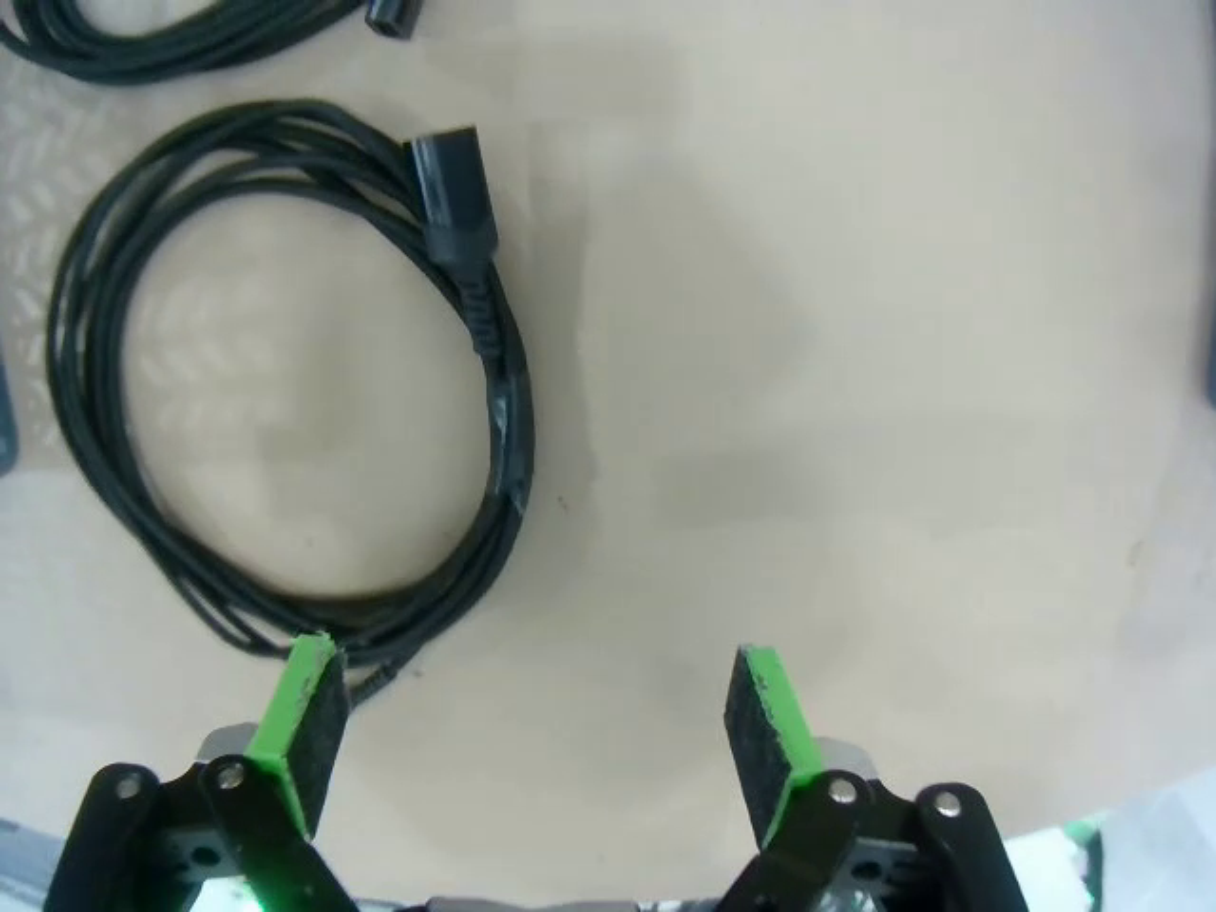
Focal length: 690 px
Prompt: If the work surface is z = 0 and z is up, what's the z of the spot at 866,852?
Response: Roughly 13.0 cm.

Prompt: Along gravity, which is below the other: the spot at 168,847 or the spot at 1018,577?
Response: The spot at 1018,577.

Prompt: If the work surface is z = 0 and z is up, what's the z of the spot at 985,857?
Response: Roughly 13.9 cm.

